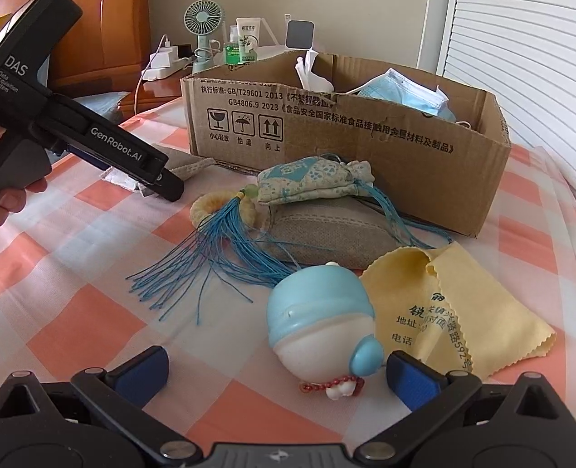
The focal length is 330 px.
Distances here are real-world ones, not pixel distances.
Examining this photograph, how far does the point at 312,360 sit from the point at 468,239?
17.1 cm

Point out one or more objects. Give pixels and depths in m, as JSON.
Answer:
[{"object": "blue-and-white soft toy", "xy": [322, 321], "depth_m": 0.114}, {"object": "yellow scrunchie", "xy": [209, 206], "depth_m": 0.221}, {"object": "yellow cloth", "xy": [458, 303], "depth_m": 0.146}, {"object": "box", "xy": [381, 144], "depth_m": 0.215}]

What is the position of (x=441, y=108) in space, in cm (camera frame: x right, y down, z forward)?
(15.2, -12.8, 29.6)

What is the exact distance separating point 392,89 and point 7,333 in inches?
15.90

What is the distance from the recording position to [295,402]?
5.23 inches

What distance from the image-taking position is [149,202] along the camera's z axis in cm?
25.0

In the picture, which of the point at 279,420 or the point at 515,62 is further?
the point at 515,62

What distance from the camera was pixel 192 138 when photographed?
28.8cm

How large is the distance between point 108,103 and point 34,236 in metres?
0.671

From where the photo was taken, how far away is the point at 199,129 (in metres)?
0.279

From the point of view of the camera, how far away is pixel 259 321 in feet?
0.545

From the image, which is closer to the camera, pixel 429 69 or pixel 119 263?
pixel 119 263

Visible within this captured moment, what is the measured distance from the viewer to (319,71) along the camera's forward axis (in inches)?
17.33

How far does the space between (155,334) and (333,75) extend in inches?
16.26

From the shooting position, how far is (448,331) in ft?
0.452

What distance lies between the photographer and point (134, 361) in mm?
102

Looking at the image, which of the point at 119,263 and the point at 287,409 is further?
the point at 119,263

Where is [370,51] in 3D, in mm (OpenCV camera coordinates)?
(257, -578, 932)
